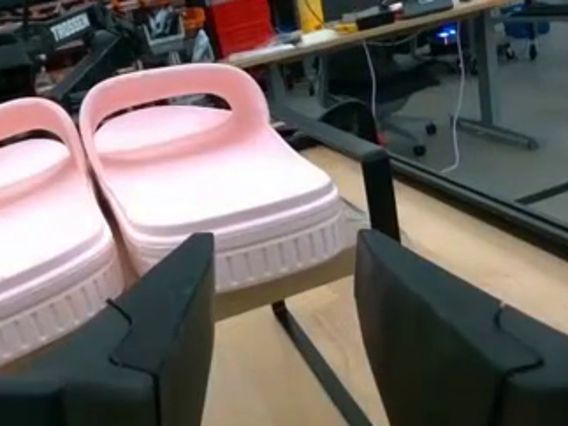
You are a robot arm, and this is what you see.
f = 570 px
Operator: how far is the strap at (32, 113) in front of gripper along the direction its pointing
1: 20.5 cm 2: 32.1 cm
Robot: 1
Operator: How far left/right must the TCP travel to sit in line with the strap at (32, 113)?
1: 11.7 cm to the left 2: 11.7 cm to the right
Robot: 1
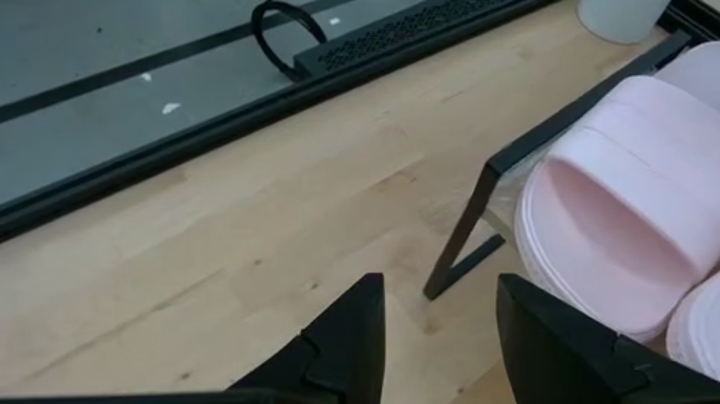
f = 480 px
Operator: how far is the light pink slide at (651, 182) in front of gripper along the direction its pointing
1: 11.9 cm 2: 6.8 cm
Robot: 1
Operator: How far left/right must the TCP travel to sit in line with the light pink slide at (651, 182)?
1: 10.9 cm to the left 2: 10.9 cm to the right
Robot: 2
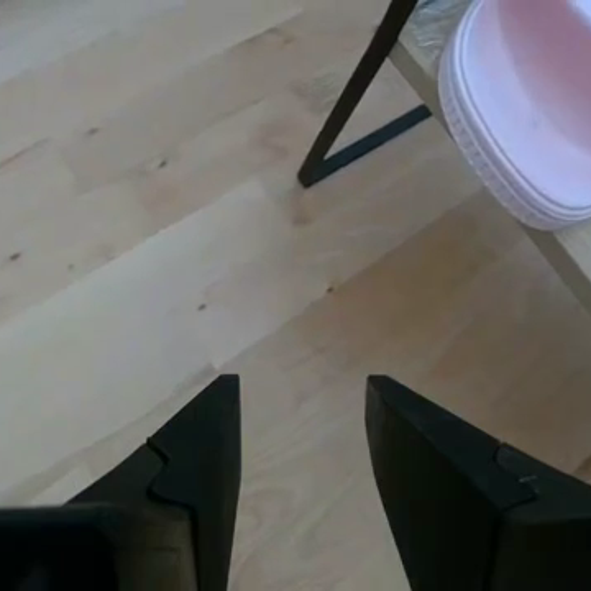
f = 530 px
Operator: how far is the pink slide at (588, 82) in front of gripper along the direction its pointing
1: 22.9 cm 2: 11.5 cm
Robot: 2
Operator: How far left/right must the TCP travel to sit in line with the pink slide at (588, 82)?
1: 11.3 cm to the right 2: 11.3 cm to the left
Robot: 1
